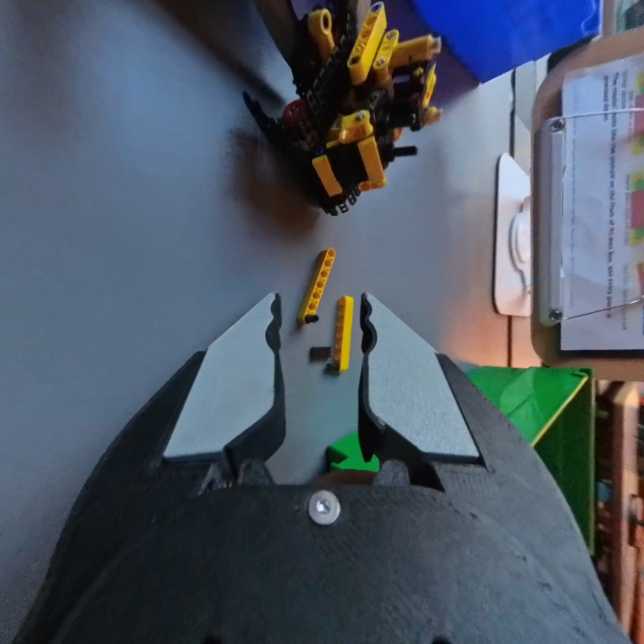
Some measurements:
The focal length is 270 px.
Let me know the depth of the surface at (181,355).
13.5 cm

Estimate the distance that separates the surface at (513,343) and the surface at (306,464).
40.0 cm

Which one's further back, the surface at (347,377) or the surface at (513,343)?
the surface at (513,343)

